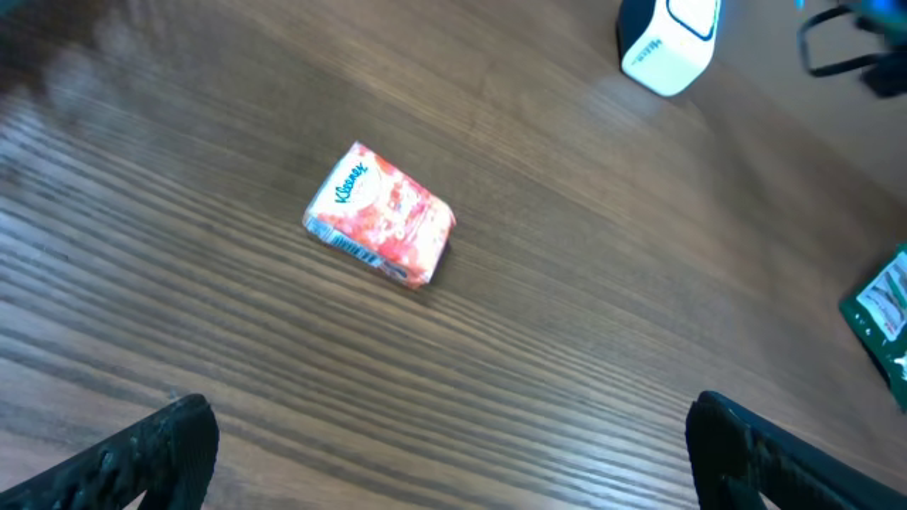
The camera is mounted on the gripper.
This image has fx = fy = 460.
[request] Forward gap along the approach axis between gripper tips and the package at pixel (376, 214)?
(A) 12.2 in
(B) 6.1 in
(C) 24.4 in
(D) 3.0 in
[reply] B
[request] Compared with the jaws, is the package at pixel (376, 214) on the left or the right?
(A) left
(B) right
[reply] A
